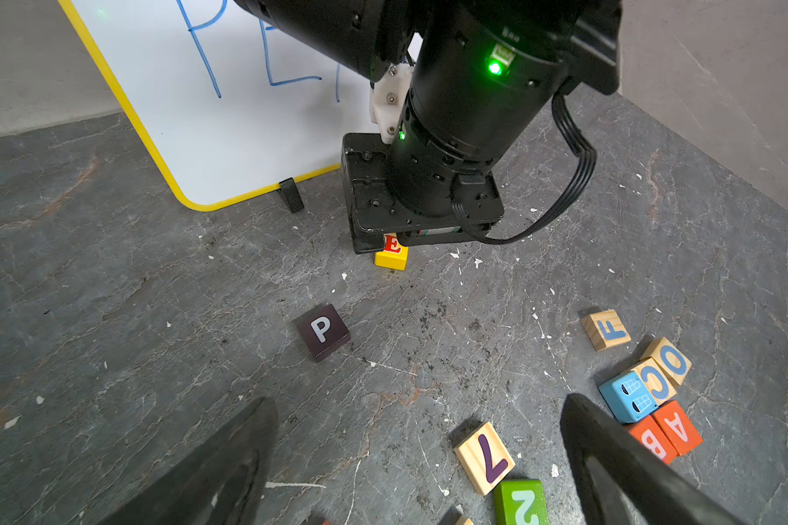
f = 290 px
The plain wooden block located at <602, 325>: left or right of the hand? right
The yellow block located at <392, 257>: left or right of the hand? left
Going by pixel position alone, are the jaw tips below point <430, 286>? yes
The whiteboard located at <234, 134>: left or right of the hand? left
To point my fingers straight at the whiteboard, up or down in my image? up
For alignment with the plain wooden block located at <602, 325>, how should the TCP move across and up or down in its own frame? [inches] right by 6.7 inches, then down by 3.6 inches
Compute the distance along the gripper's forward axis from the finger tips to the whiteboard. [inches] roughly 7.8 inches
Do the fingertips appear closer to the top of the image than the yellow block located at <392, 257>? no
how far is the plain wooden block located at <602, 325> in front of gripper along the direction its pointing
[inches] roughly 5.9 inches
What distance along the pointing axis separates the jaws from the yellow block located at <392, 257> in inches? roughly 6.8 inches
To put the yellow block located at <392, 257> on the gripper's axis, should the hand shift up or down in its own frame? down
